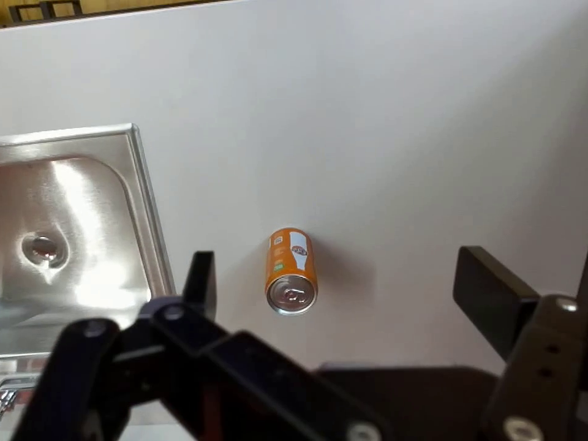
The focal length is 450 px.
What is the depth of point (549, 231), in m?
0.530
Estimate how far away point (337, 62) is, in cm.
46.1
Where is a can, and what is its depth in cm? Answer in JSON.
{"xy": [292, 282], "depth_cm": 47.4}
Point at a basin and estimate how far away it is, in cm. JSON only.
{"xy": [9, 237], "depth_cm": 63.7}
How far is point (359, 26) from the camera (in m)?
0.445
